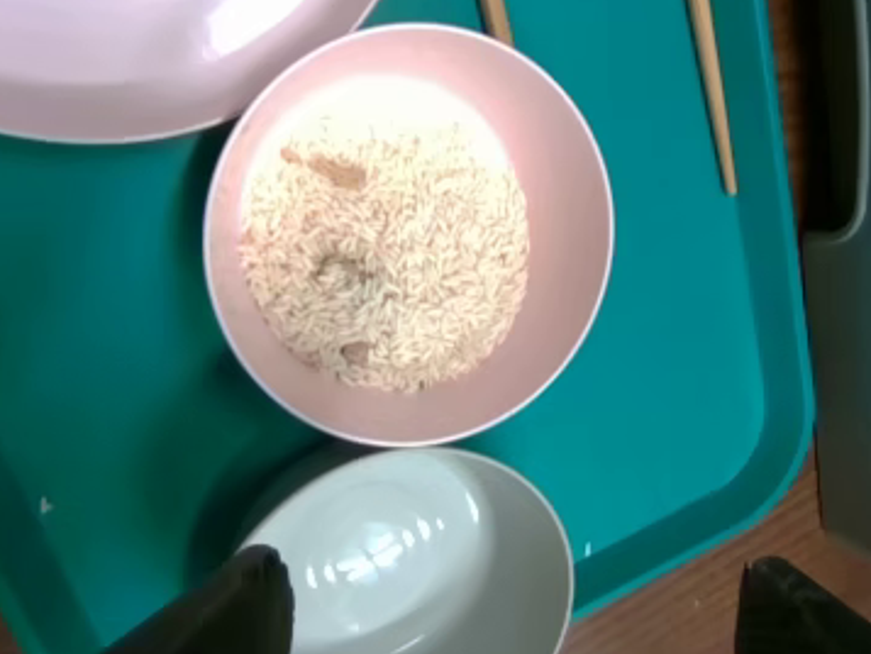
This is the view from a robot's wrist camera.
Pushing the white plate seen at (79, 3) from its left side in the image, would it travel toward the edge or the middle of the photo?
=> the middle
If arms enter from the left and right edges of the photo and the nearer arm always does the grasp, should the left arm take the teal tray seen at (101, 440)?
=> yes
